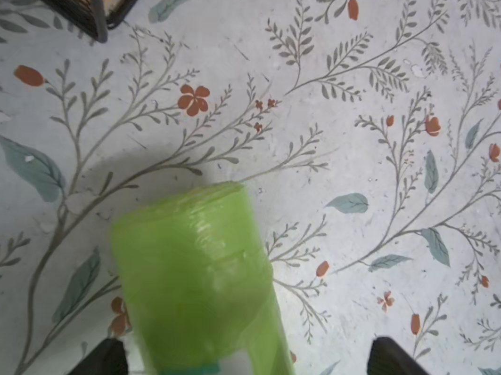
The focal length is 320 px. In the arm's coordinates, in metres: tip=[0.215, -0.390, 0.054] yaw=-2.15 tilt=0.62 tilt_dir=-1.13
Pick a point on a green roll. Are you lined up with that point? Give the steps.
Green roll: at (197, 287)
Spot straight below the gripper: (253, 352)
Error right in the image ≈ -0.017 m
Error up in the image ≈ 0.019 m
Image right, in the arm's axes = (cos(yaw), sin(yaw)) = (cos(-2.15), sin(-2.15)) = (-0.547, -0.837)
Image up, in the arm's axes = (-sin(yaw), cos(yaw)) = (0.837, -0.547)
Move = error right * image right + error up * image up = -0.017 * (-0.547, -0.837) + 0.019 * (0.837, -0.547) = (0.025, 0.004) m
Target = tip + move = (0.215, -0.390) + (0.025, 0.004) = (0.240, -0.386) m
Distance to move = sqrt(0.025^2 + 0.004^2) = 0.025 m
Lined up (within 0.02 m)? 0.025 >= 0.02, so no
